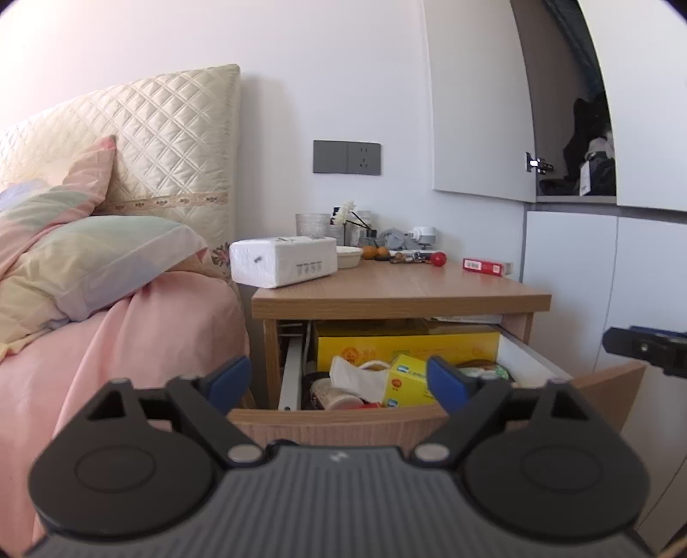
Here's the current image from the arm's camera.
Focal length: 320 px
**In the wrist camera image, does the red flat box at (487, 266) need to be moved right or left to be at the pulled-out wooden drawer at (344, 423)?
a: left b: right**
a

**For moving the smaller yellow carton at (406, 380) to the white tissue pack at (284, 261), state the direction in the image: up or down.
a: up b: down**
a

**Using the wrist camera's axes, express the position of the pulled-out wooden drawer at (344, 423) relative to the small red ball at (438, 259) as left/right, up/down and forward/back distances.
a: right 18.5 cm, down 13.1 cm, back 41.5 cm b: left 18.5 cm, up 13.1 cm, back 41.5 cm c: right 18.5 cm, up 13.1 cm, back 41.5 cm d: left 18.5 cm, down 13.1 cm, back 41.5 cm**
d

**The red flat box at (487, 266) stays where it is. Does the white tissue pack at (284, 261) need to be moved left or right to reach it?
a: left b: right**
b

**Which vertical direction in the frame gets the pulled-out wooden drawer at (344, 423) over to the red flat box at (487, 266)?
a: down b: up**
b

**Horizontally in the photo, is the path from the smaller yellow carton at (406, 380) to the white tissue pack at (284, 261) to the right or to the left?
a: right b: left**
b

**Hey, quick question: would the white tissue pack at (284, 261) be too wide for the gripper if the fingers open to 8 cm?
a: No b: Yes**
a

